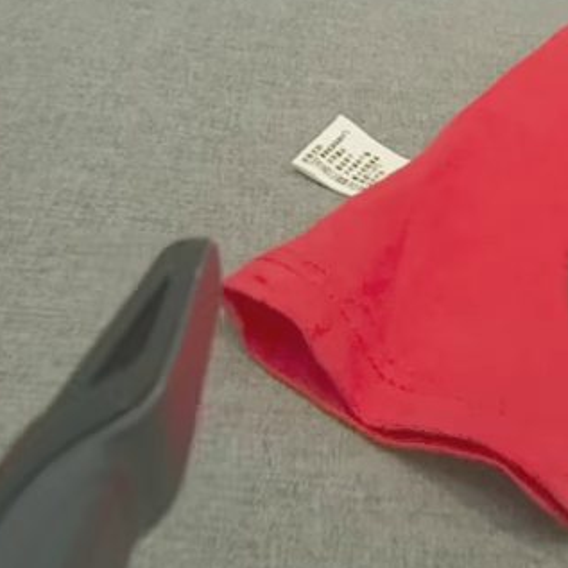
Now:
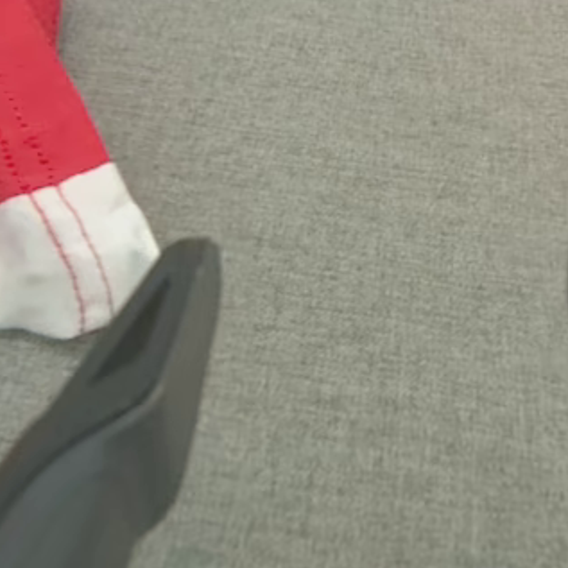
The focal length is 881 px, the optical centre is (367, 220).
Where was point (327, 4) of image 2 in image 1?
[122, 151]
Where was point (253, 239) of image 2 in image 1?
[3, 445]
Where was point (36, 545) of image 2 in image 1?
on the gripper
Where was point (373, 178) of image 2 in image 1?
hidden
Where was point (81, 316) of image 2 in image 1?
out of view
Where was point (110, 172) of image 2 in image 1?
out of view
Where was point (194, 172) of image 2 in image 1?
out of view
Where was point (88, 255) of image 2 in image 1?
out of view
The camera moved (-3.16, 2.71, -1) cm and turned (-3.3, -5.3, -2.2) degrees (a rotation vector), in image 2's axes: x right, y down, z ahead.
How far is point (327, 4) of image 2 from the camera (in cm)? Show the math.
Match in image 1: (122, 151)
Lens distortion: small
With the camera's turn undone = (122, 151) rotated by (3.3, 5.3, 2.2) degrees = (210, 94)
Parallax in x = 210 − 327 = -117 px
Pixels from centre = 210 − 367 = -157 px
Depth = (focal length × move right − pixels from centre × move ahead) ÷ parallax = (881 × (-3.16) − (-157) × (-1)) ÷ (-117) = (-2783.96 − 157) ÷ (-117) = -2940.96 ÷ (-117) = 25.1 cm
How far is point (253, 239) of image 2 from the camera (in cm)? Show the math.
Match in image 1: (3, 445)
Lens distortion: small
With the camera's turn undone = (3, 445) rotated by (3.3, 5.3, 2.2) degrees = (92, 373)
Parallax in x = 92 − 253 = -161 px
Pixels from centre = 92 − 367 = -275 px
Depth = (focal length × move right − pixels from centre × move ahead) ÷ parallax = (881 × (-3.16) − (-275) × (-1)) ÷ (-161) = (-2783.96 − 275) ÷ (-161) = -3058.96 ÷ (-161) = 19.0 cm
